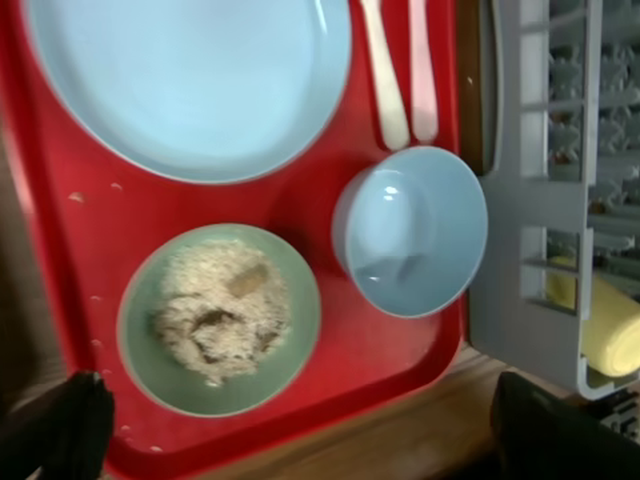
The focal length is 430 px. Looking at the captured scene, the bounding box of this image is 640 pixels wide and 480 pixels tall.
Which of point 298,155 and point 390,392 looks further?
point 390,392

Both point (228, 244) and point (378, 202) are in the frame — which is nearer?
point (228, 244)

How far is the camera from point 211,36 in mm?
266

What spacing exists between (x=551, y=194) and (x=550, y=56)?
9.4cm

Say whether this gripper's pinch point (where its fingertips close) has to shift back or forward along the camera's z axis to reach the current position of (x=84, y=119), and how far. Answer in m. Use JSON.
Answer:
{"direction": "forward", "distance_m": 0.136}

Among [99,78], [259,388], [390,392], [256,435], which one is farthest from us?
[390,392]

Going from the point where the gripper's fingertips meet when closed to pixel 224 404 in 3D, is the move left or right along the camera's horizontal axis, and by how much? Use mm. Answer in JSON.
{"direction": "left", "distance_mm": 55}

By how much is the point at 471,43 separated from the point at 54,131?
301mm

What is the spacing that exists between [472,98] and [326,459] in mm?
318

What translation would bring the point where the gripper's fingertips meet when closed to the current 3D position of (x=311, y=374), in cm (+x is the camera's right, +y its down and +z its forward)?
(-0.2, 7.1, 24.3)

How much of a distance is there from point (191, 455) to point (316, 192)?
0.684ft

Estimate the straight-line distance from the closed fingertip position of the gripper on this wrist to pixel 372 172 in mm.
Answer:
200

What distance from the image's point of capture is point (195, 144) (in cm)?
27.2

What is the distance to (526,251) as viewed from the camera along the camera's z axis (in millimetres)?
339

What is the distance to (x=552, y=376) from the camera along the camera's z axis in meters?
0.339

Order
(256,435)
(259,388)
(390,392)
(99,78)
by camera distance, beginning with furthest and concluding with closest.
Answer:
1. (390,392)
2. (256,435)
3. (259,388)
4. (99,78)

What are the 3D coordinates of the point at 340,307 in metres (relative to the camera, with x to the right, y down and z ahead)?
(0.016, 0.052, 0.338)

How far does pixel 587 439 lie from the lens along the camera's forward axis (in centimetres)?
6.6

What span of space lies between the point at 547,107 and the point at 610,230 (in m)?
0.164

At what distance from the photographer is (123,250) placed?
26.7 cm

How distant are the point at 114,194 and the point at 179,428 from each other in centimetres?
16.9

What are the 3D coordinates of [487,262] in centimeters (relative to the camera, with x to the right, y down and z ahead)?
(14.1, 1.9, 37.1)

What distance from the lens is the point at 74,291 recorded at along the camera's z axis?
25.8 centimetres

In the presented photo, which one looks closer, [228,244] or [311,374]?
[228,244]

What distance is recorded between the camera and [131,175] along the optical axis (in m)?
0.262

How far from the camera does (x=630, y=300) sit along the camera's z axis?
1.111 feet

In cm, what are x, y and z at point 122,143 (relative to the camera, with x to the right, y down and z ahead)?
(-11.5, -5.6, 24.6)
